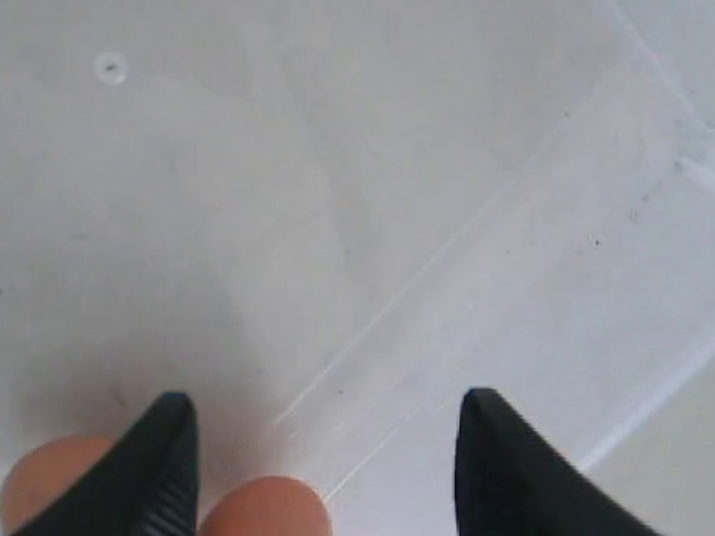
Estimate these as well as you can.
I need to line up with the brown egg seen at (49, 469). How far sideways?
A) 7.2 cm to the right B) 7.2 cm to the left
B
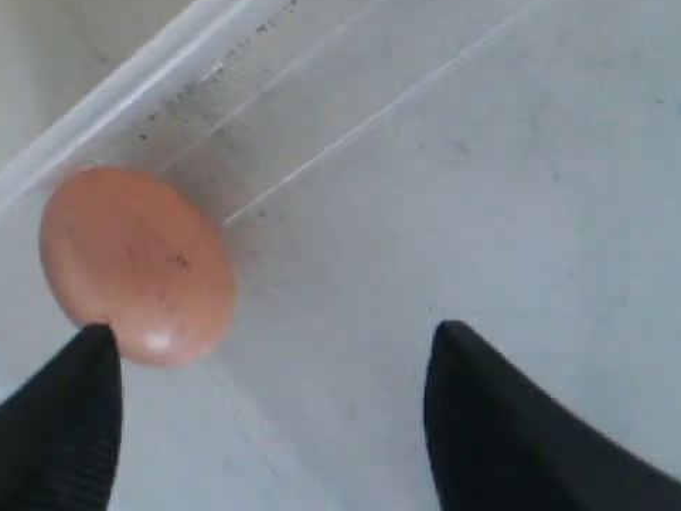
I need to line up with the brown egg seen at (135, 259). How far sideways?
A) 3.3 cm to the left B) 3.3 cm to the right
A
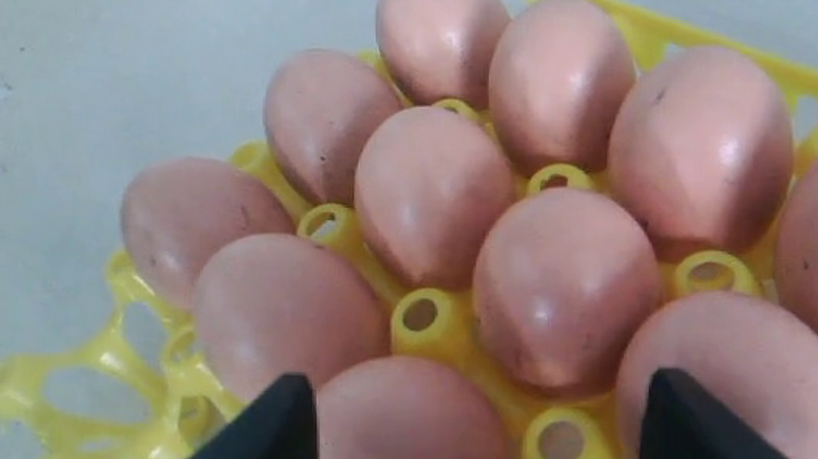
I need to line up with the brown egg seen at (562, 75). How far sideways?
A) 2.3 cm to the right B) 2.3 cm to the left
A
